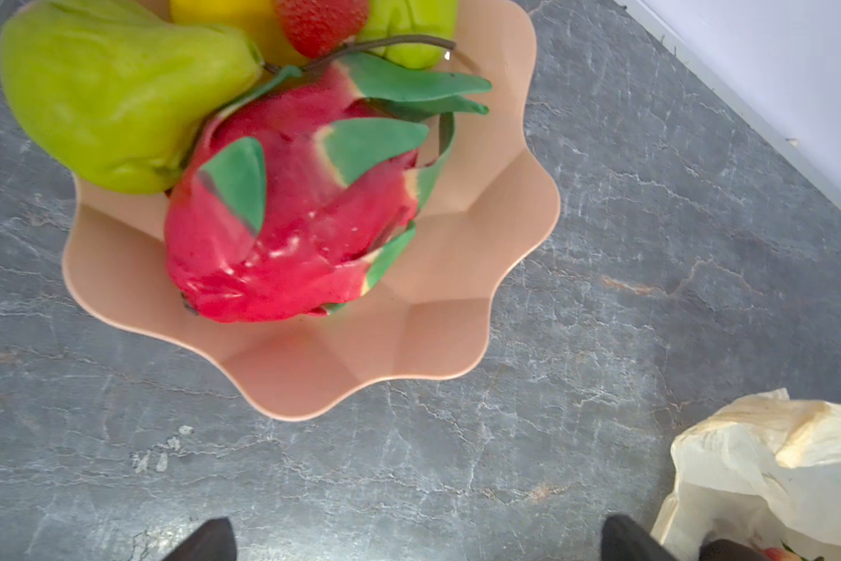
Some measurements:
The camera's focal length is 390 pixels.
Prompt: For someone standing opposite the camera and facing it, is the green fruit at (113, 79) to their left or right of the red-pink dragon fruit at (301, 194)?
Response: right

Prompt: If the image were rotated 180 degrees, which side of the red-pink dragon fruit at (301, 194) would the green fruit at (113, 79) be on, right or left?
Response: right

